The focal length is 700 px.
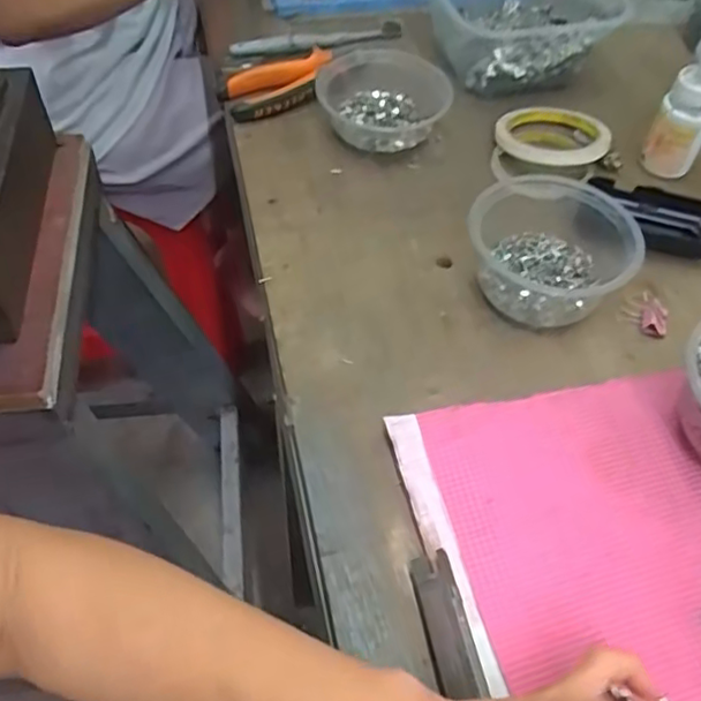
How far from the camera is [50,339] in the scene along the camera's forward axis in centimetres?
51.4

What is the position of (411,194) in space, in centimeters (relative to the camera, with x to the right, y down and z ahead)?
(5.0, -12.9, 57.6)

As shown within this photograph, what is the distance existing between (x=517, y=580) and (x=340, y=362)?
7.01 inches

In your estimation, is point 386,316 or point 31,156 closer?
point 386,316

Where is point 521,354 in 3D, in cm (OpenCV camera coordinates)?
(12.0, 0.3, 48.7)

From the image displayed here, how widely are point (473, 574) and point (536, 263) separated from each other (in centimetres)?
23.8

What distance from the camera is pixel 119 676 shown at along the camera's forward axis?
0.306m

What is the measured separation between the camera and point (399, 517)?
407 millimetres

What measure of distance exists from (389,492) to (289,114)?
0.373 metres

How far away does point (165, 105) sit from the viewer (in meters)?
0.880

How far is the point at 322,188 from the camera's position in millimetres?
574

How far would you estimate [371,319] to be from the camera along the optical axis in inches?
19.45

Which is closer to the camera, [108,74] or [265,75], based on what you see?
[265,75]

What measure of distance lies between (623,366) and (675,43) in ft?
1.540

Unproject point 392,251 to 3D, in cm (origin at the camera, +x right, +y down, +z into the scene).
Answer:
(3.2, -7.6, 53.5)

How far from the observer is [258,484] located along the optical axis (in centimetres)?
113.2

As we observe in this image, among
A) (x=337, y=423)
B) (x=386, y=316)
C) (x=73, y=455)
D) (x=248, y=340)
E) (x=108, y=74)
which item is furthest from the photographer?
(x=248, y=340)

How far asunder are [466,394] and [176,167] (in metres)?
0.609

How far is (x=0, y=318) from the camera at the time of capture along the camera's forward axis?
1.619ft

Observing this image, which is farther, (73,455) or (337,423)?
(73,455)

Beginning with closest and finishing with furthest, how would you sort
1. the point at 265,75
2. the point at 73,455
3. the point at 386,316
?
1. the point at 386,316
2. the point at 73,455
3. the point at 265,75

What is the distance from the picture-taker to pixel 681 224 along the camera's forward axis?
1.844 feet

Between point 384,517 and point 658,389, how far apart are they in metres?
0.203
